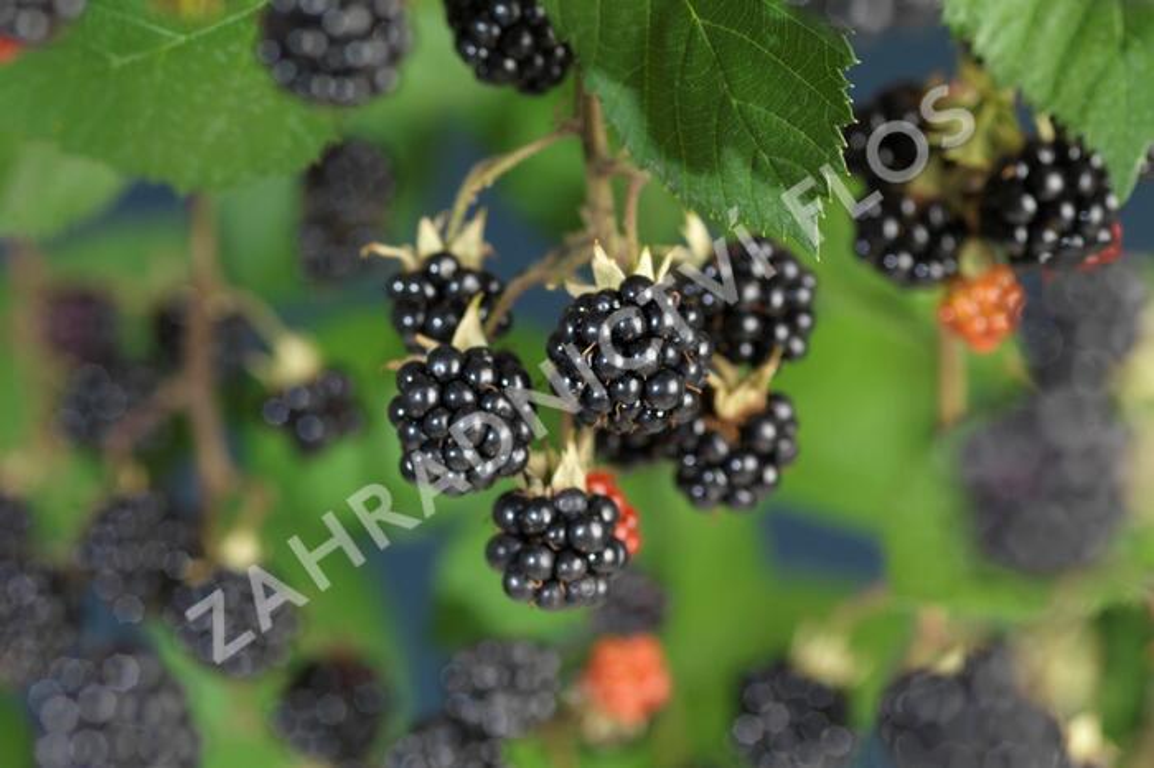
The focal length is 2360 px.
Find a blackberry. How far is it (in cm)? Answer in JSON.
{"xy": [1047, 482], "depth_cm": 28.1}
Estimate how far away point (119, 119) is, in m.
0.230
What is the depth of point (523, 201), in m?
0.294
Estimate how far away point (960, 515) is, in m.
0.276
